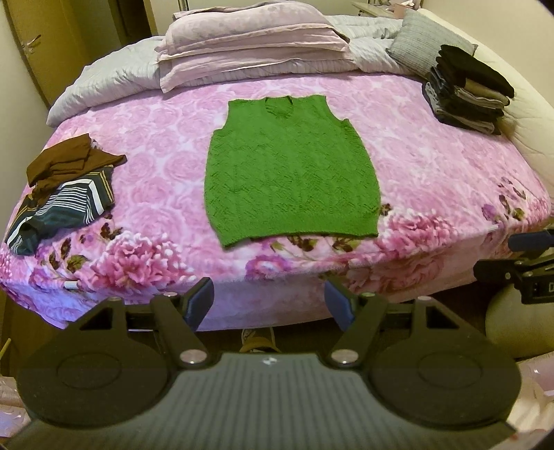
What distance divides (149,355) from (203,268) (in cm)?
44.4

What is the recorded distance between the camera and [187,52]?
0.77 meters

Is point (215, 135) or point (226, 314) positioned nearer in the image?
point (226, 314)

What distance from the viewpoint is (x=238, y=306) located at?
22.76 inches

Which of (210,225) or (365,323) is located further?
(210,225)

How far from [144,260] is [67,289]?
24.7cm

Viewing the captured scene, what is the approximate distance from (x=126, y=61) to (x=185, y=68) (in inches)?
15.12

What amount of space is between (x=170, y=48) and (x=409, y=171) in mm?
903

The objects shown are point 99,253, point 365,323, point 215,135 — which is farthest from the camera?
point 215,135

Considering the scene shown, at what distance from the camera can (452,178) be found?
59.4 centimetres

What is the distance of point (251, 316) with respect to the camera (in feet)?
2.09

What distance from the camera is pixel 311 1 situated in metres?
1.66

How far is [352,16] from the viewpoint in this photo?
1167 millimetres

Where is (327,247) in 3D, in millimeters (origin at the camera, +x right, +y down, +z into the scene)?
(113, 48, 499)

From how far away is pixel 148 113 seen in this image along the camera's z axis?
824 millimetres

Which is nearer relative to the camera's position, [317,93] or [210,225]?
[210,225]

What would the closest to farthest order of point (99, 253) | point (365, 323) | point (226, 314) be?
point (365, 323), point (99, 253), point (226, 314)

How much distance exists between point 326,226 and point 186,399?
485 millimetres

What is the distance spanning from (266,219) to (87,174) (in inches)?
20.99

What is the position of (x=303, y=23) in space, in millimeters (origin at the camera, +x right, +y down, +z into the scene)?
(126, -738, 745)

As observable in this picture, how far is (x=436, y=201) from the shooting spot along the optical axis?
55.0 cm

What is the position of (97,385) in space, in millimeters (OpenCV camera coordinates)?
(-41, 39, 42)

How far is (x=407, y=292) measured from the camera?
0.62m
